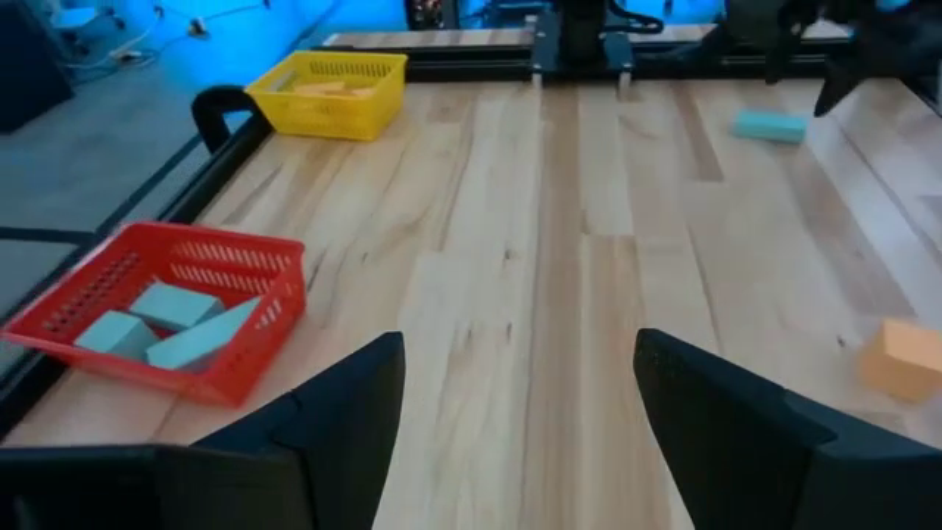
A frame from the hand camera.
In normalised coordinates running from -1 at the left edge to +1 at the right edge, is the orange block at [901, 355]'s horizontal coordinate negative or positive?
positive
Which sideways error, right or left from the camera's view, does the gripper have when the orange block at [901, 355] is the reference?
left
